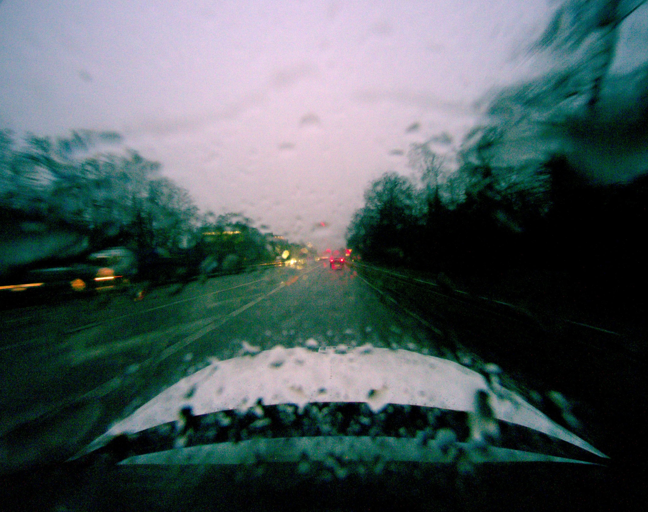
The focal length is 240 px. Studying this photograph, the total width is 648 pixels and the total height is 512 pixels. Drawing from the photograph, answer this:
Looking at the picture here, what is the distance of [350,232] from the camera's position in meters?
48.1

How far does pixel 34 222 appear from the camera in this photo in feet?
78.9

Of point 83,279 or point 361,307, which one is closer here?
point 361,307

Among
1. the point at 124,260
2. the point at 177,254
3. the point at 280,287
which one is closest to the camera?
the point at 280,287

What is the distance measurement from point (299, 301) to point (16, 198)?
46440 millimetres

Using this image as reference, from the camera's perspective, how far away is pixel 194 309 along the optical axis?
7.87 m

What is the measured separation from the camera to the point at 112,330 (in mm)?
5686

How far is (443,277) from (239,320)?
45.1ft

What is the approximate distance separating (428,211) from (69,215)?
51.2 metres

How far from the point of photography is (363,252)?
4801cm

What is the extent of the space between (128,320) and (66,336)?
1.31m

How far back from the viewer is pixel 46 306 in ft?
37.5

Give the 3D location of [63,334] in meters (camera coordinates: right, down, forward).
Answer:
(-6.01, 1.79, 5.51)

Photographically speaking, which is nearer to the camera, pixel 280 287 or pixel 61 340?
pixel 61 340

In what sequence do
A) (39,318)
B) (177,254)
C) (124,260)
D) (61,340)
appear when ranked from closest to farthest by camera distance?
(61,340), (39,318), (124,260), (177,254)

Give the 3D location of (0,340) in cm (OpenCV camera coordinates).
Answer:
(-745, 192, 550)

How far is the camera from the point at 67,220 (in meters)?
29.9

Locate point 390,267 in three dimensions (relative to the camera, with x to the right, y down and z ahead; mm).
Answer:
(7345, 1565, 28834)

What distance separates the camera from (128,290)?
53.6 ft

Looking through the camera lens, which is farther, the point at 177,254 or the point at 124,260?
the point at 177,254

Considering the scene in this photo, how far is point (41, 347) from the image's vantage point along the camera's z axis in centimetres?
483

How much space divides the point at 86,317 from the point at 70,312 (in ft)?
8.09

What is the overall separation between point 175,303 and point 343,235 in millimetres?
40457
